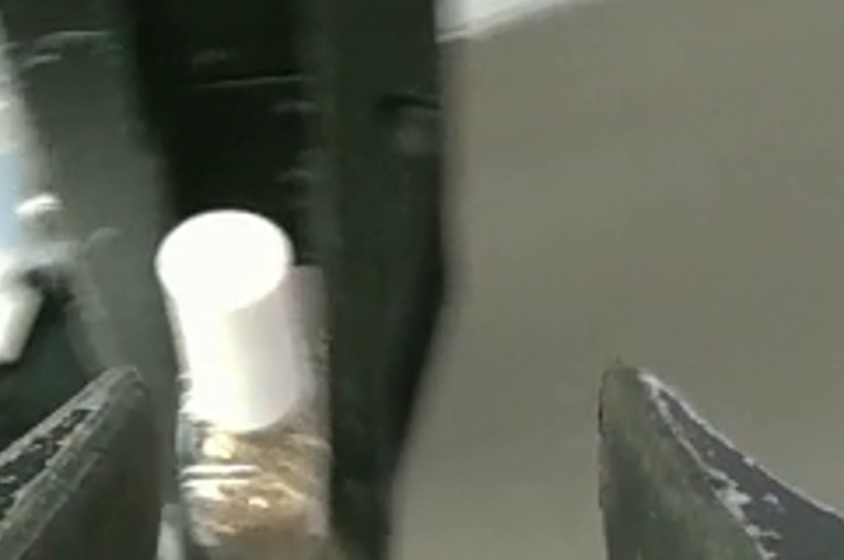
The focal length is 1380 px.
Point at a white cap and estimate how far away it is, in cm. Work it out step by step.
Location: (225, 260)
Edge pixels: (178, 334), (294, 307)
Span in pixels = √((294 - 178)² + (334 - 307)²) = 119 px
Real span ≈ 1.6 cm
Depth = focal length × real span / span in pixels = 1380 × 1.6 / 119 = 18.6 cm
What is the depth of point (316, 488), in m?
0.205
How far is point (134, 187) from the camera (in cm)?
20.4
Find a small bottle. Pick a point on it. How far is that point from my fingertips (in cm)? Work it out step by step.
Where the fingertips would meet: pixel (382, 397), depth ≈ 14.9 cm
Small bottle: pixel (257, 453), depth ≈ 19.9 cm
Forward = object depth - fingertip depth = 19.9 - 14.9 = 5.0 cm
Right of the fingertips ≈ -1.9 cm
Down from the fingertips ≈ 1.5 cm
Total distance = √(forward² + right² + down²) = √(5.0² + (-1.9)² + 1.5²) = 5.6 cm
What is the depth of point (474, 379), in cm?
66.8
